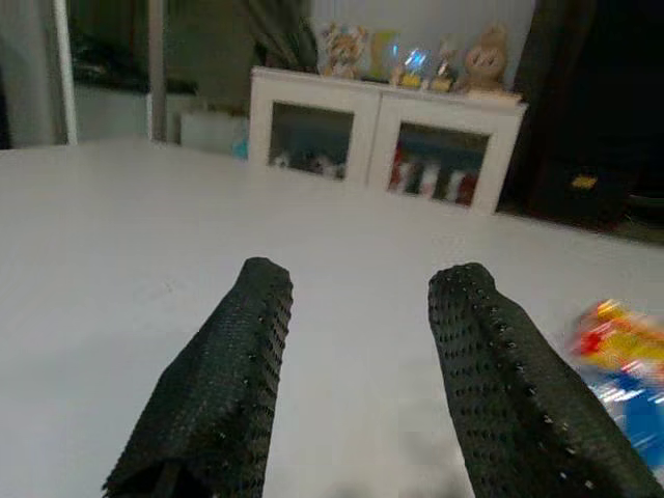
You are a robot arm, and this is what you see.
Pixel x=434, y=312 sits 10 cm from the camera.
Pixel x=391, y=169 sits 113 cm from the camera.
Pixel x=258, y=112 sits 116 cm from the camera.
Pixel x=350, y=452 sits 20 cm from the camera.
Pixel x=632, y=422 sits 19 cm from the camera.
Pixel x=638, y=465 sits 5 cm from the camera.
